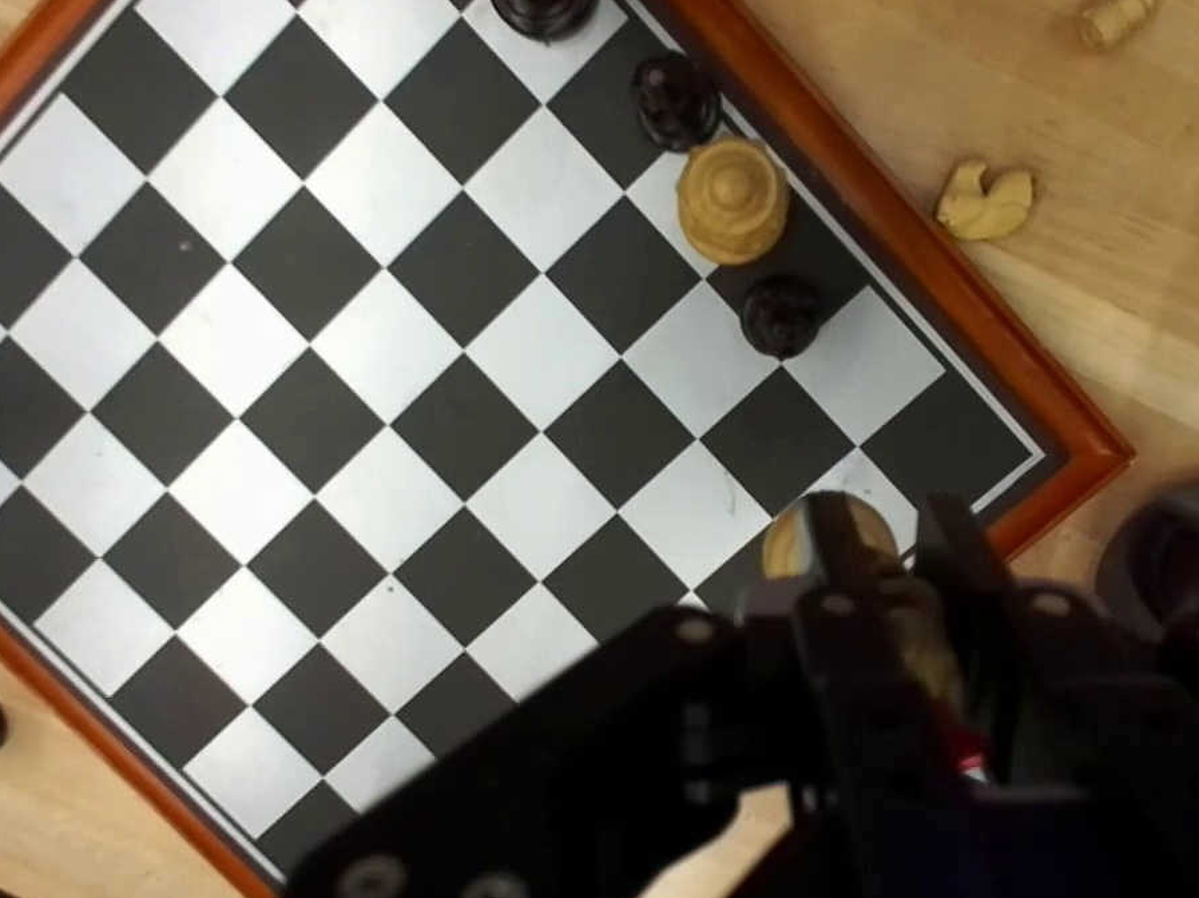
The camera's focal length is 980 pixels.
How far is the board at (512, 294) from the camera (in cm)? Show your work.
True size ≈ 36.5 cm
Endpoints: (53, 701), (783, 56)
Size in pixels = √((783 − 53)² + (701 − 56)²) = 974 px
Depth = focal length × true size ÷ size in pixels = 980 × 36.5 ÷ 974 = 36.7 cm
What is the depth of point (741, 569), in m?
0.36
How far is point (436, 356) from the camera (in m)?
0.35
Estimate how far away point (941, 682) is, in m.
0.14
